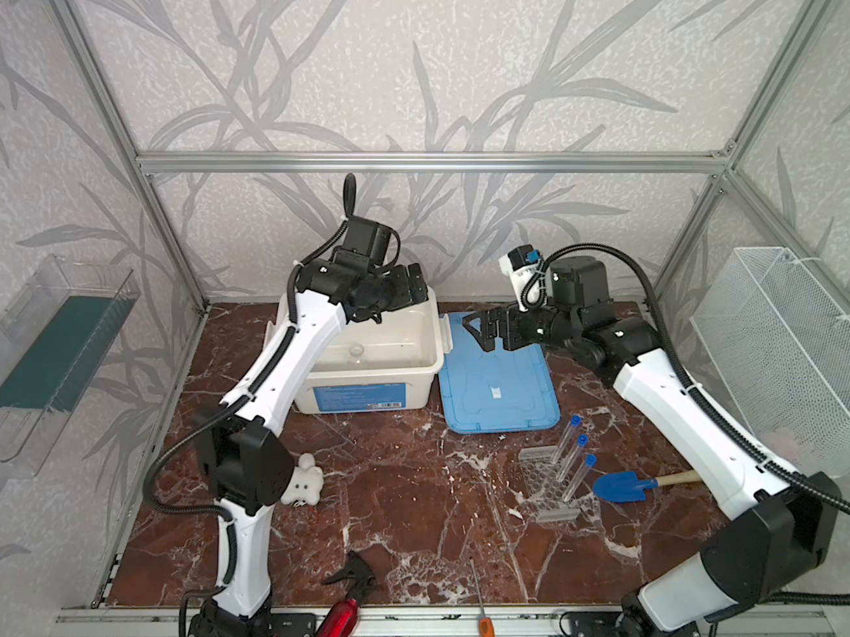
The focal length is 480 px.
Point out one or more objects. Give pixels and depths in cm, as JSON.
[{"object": "clear test tube rack", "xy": [542, 490], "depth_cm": 91.2}]
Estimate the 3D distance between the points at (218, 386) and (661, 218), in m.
1.088
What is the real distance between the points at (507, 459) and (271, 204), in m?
0.749
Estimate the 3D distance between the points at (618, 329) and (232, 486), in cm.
48.7
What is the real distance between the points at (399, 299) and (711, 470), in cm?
47.4
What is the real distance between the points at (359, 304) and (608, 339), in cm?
31.3
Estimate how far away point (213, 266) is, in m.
1.186
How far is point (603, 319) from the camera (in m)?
0.608
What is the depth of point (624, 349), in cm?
54.7
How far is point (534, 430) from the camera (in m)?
0.996
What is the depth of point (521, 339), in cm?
70.9
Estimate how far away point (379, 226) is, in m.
0.670
